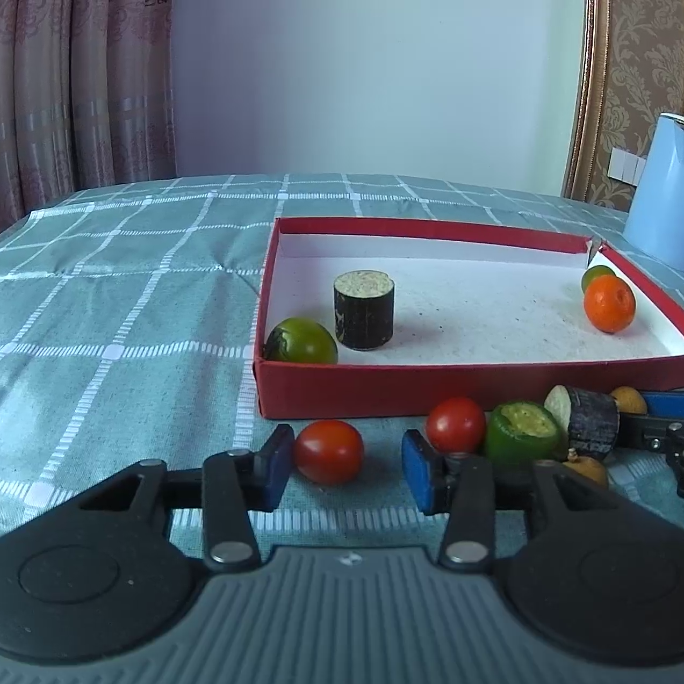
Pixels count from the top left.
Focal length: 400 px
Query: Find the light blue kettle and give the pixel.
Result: (676, 191)
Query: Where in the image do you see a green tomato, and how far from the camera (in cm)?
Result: (302, 342), 18.1 cm
